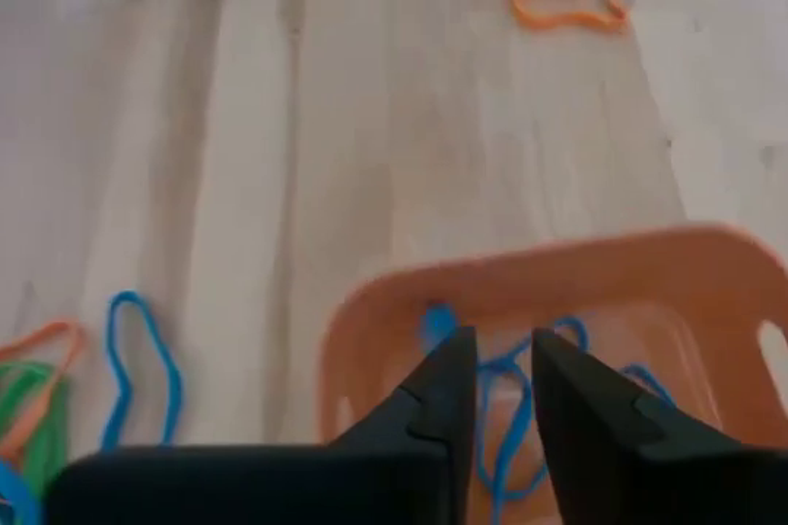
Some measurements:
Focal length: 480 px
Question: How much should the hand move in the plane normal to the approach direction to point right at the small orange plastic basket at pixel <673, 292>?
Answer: In the gripper frame, pointing the fingers straight at the small orange plastic basket at pixel <673, 292> calls for a shift of 7.4 centimeters right and 2.2 centimeters down.

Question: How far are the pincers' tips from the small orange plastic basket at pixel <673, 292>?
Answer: The fingertips are 11.2 centimeters from the small orange plastic basket at pixel <673, 292>.

